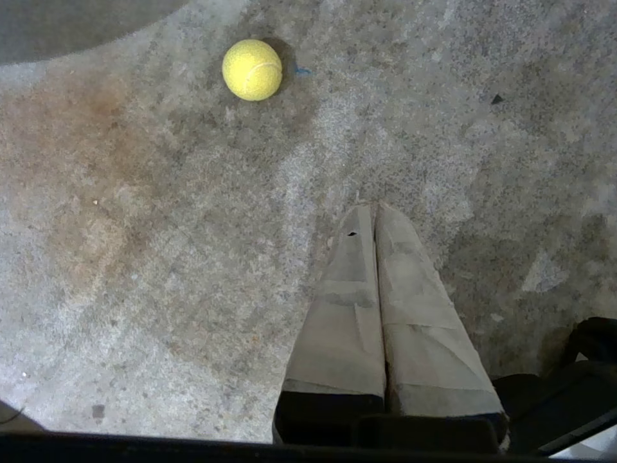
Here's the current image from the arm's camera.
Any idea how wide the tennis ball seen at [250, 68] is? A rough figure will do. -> 0.06m
